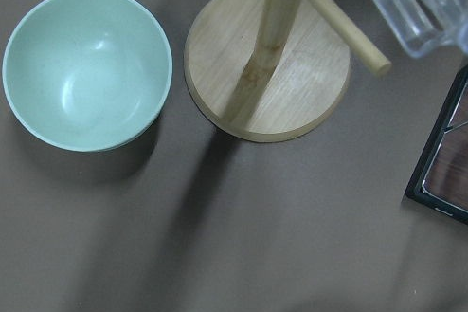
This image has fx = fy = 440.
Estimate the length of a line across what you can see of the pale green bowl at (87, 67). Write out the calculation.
Real size: about 13.5 cm
Edges: (2, 70), (172, 70)
Size in pixels = 172 - 2 = 170 px
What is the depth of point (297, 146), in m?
0.391
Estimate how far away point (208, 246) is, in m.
0.384
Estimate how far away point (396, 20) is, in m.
0.176
